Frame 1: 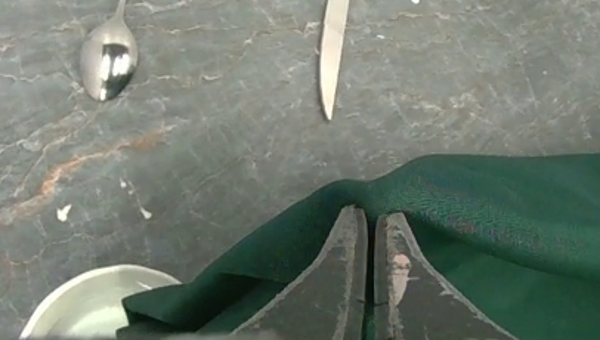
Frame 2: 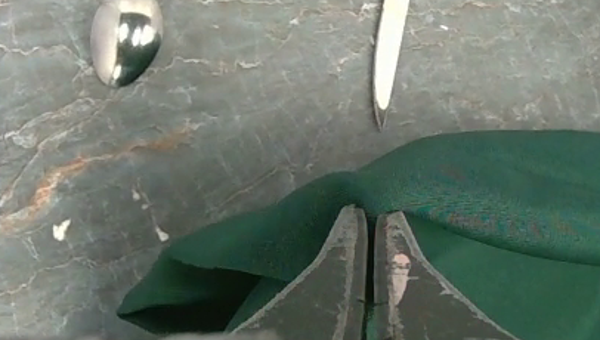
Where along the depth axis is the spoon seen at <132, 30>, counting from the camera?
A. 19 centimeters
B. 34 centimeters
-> B
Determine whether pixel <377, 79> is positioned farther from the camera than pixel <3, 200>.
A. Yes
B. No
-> A
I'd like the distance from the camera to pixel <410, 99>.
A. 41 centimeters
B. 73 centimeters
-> A
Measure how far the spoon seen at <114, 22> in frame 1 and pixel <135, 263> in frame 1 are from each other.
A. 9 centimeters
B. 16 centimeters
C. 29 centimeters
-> B
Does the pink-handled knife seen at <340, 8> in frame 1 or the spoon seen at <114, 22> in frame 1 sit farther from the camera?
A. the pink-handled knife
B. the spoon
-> A
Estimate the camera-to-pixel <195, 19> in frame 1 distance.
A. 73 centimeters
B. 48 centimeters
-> B
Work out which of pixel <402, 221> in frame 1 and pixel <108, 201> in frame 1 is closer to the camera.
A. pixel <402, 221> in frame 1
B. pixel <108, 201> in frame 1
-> A
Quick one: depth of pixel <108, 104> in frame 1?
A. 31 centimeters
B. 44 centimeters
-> B
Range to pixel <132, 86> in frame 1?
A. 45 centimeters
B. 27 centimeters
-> A
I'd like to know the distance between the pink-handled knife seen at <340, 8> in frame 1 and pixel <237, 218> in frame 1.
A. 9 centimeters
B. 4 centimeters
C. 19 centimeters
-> C
